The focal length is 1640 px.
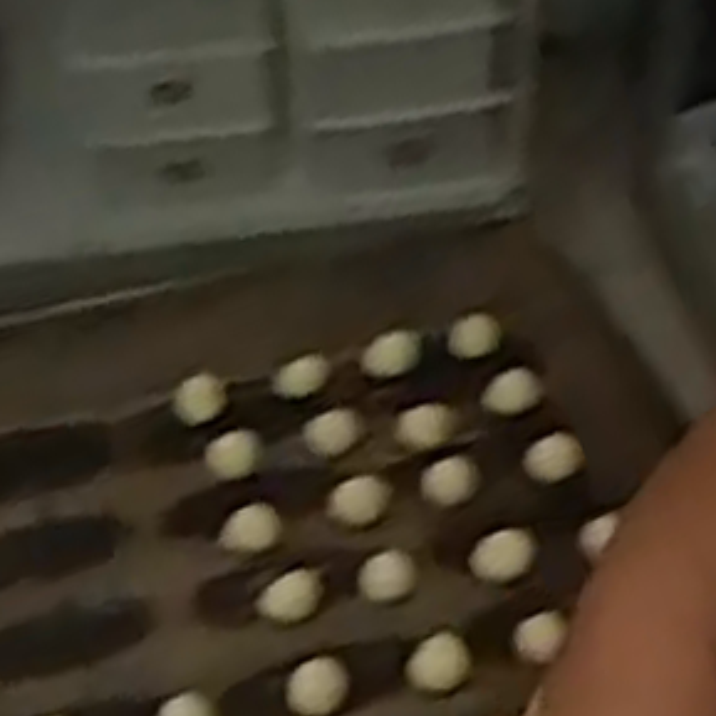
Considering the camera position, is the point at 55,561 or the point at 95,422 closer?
the point at 55,561

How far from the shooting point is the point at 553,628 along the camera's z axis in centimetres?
73.3

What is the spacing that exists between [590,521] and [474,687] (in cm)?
10.3

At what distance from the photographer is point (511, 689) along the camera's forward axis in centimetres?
71.8

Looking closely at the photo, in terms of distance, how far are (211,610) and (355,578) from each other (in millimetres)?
71

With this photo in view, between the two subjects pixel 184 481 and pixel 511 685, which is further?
pixel 184 481

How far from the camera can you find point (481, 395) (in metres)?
0.859

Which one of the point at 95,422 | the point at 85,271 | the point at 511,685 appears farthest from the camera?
the point at 85,271

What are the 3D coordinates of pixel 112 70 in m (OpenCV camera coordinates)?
(-0.328, -0.383, 2.203)

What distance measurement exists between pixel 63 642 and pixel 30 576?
0.048 meters

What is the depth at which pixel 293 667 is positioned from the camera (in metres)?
0.728

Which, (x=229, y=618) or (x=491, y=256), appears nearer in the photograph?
(x=229, y=618)

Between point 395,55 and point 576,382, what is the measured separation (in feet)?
5.037

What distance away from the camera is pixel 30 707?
0.719 m

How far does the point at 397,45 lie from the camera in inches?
91.56

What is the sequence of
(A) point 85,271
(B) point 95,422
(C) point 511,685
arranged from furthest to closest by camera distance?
(A) point 85,271
(B) point 95,422
(C) point 511,685

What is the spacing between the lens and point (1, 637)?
0.741m

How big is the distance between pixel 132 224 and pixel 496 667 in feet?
5.281

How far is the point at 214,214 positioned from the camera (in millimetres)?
2288

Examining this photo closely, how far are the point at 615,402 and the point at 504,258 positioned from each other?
0.107 meters

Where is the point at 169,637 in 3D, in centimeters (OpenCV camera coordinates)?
(-8.7, 13.0, 75.2)

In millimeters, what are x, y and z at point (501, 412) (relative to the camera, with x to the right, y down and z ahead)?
(73, 28, 855)

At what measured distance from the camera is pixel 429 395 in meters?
0.863
